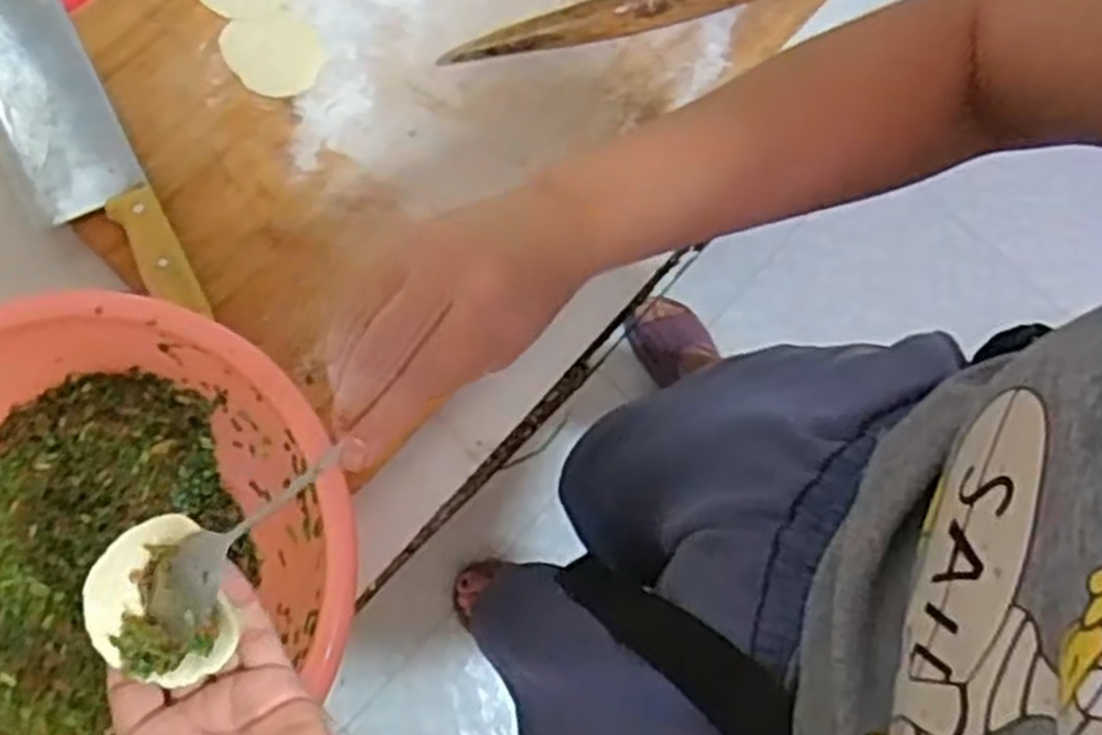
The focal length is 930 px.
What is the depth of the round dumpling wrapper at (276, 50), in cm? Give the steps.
Edges: (221, 55), (322, 55)
True size ≈ 7.1 cm
Size in the image = 322 − 221 = 101 px
Depth = focal length × true size / size in the image = 930 × 7.1 / 101 = 65.4 cm
